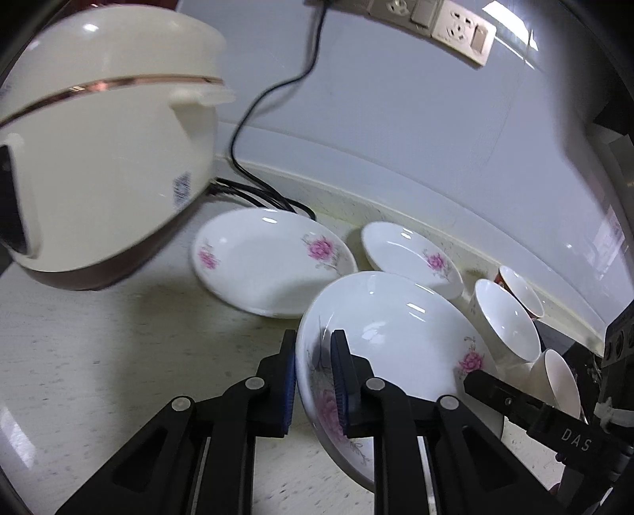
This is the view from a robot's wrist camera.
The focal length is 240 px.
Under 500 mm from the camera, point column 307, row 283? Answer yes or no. yes
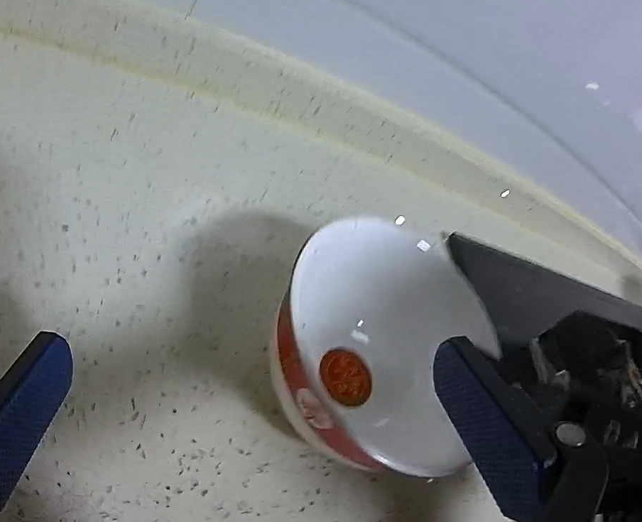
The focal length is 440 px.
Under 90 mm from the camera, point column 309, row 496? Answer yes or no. no
